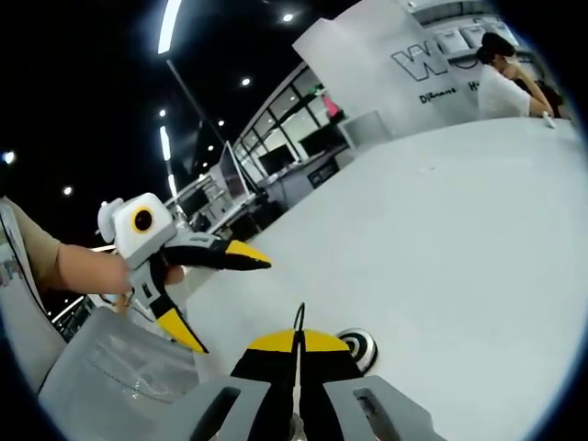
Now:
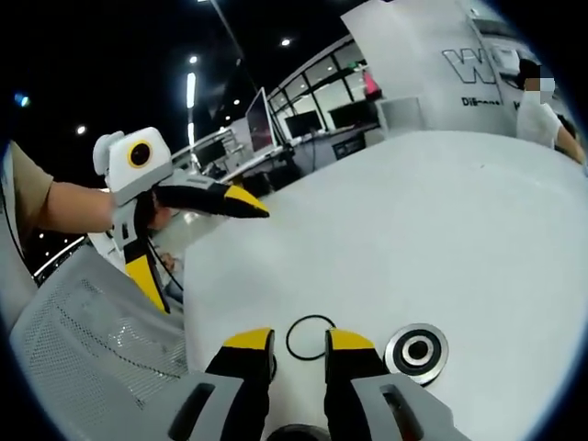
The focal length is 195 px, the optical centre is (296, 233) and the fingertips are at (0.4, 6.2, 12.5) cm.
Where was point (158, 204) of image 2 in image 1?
[168, 263]
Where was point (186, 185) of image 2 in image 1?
[189, 244]
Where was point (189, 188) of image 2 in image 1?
[194, 248]
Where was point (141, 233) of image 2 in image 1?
[162, 291]
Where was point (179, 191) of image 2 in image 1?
[185, 251]
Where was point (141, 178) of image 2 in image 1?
[149, 242]
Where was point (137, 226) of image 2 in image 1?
[157, 285]
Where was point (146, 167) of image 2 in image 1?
[151, 231]
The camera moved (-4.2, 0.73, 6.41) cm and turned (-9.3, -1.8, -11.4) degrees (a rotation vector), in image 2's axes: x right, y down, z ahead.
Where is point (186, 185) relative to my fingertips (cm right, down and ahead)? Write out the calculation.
Same point in image 1: (189, 244)
Lens distortion: too large to triangulate
Estimated depth ~ 17.6 cm
Right of the camera ~ -11.6 cm
Down from the camera ~ -5.1 cm
Offset = (right, down, depth) - fingertips = (-11.6, -5.1, 17.6) - (0.4, 6.2, 12.5) = (-12.0, -11.3, 5.1) cm
Between the fingers? no
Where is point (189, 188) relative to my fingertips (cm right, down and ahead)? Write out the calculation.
Same point in image 1: (194, 248)
Lens distortion: too large to triangulate
Estimated depth ~ 17.5 cm
Right of the camera ~ -11.0 cm
Down from the camera ~ -4.6 cm
Offset = (right, down, depth) - fingertips = (-11.0, -4.6, 17.5) - (0.4, 6.2, 12.5) = (-11.4, -10.8, 5.0) cm
Between the fingers? no
